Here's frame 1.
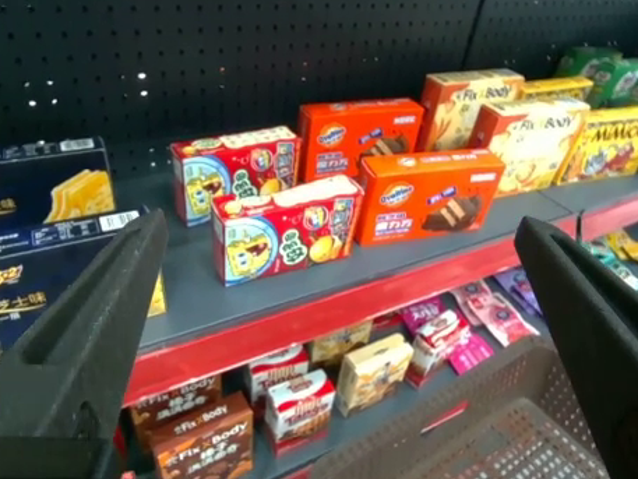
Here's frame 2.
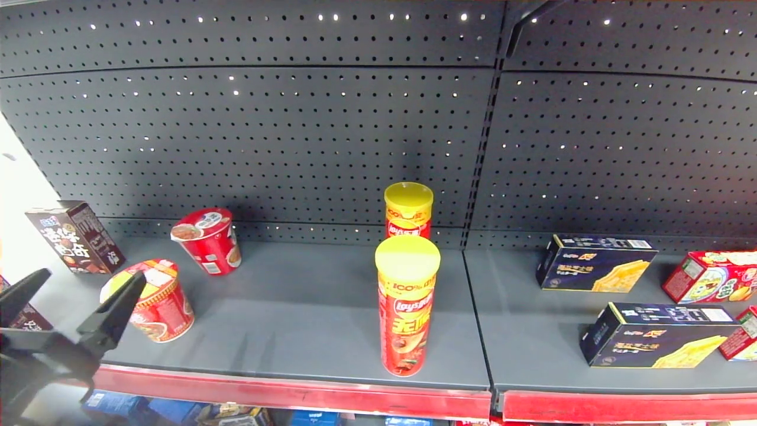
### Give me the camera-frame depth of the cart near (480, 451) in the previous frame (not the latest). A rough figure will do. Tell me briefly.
Approximately 20 inches.

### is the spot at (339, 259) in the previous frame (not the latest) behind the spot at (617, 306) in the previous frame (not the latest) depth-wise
Yes.

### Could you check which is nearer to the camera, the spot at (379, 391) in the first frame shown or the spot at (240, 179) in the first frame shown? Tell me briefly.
Closer: the spot at (240, 179) in the first frame shown

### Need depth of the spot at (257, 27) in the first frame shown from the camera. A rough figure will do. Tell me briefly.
Looks like 23 inches.

